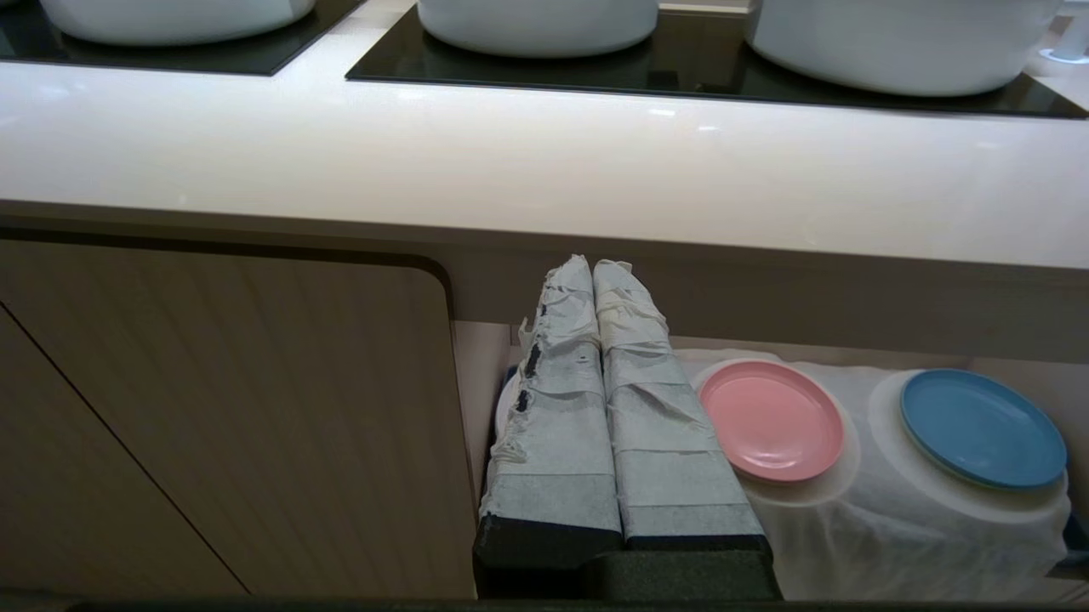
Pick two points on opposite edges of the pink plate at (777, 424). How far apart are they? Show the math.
Actual size ≈ 19.4 cm
Edges: (750, 360), (801, 480)
Size in pixels = √((801 − 750)² + (480 − 360)²) = 130 px
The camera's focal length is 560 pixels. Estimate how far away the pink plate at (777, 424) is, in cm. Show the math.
Depth = focal length × actual size ÷ size in pixels = 560 × 19.4 ÷ 130 = 83.6 cm
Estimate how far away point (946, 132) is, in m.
0.57
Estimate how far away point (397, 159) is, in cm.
49.6
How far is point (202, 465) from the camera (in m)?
0.67
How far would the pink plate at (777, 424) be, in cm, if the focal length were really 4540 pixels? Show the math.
Depth = focal length × actual size ÷ size in pixels = 4540 × 19.4 ÷ 130 = 677.5 cm
